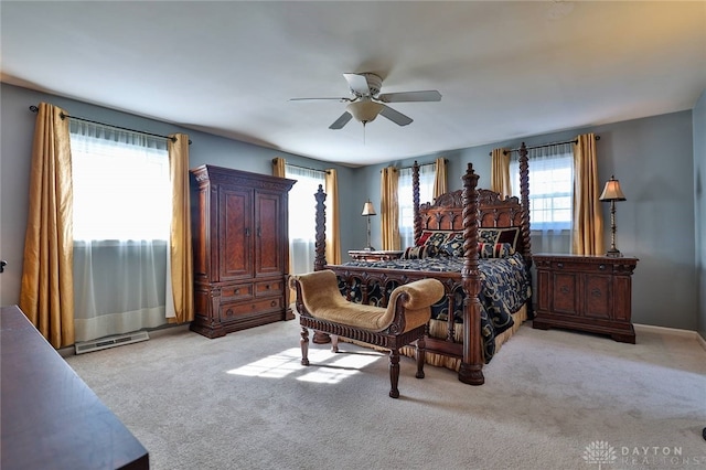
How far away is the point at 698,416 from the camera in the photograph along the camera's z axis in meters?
1.99

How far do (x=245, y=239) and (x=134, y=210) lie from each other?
1.25 m

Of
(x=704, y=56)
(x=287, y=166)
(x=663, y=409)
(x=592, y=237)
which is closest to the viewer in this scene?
(x=663, y=409)

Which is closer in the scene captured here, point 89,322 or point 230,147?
point 89,322

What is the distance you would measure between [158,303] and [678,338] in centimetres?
580

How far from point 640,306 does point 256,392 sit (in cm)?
437

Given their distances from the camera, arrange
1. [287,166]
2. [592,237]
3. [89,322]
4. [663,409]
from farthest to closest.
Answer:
[287,166] > [592,237] > [89,322] > [663,409]

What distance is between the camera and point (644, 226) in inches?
152

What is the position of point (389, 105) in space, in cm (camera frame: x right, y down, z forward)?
(39, -136, 346)

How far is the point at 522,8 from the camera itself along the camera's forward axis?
6.44 ft

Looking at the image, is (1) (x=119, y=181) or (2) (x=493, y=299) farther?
(1) (x=119, y=181)

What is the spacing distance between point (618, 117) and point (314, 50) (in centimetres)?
365

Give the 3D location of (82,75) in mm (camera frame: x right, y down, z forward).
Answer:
(-2278, -1341, 2766)

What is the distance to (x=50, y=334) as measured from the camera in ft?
10.00

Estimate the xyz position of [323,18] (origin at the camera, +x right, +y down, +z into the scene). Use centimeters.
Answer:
(-18, -136, 206)

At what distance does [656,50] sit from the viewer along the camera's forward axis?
2.42 m

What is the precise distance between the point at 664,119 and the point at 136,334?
6418 mm

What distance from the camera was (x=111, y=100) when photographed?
3.30 m

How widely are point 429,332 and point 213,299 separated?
251cm

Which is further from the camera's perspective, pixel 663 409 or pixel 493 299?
pixel 493 299

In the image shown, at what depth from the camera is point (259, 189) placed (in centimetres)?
443

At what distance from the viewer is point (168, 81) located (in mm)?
2865

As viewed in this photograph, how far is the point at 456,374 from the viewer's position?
2625 mm
